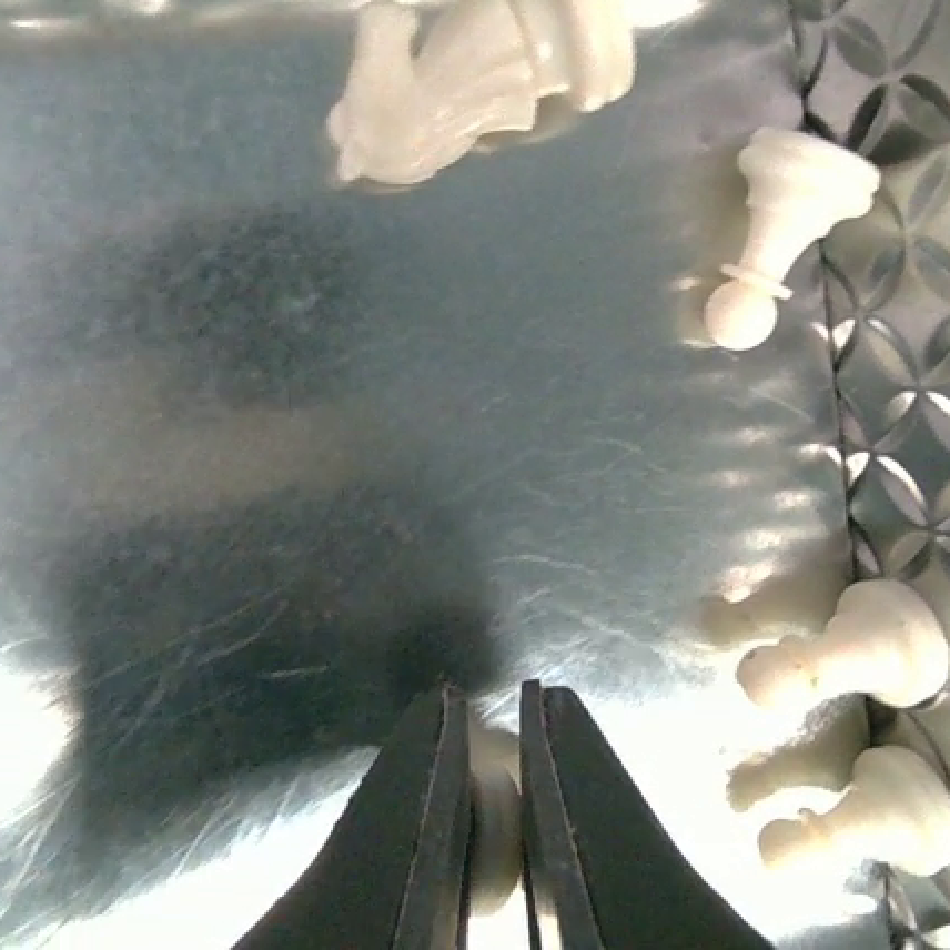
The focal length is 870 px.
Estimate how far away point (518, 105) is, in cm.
9.0
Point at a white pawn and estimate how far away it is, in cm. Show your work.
Position in the image: (809, 183)
Opposite edges: (749, 347), (819, 138)
Apparent size = √((819 - 749)² + (347 - 138)²) = 220 px
Real size ≈ 2.5 cm
Depth = focal length × real size / apparent size = 870 × 2.5 / 220 = 9.9 cm
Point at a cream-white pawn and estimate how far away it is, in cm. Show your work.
Position in the image: (897, 817)
Opposite edges: (860, 860), (863, 754)
Apparent size = √((863 - 860)² + (860 - 754)²) = 106 px
Real size ≈ 1.3 cm
Depth = focal length × real size / apparent size = 870 × 1.3 / 106 = 10.7 cm
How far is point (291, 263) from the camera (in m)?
0.09
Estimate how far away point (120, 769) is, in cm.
9.4
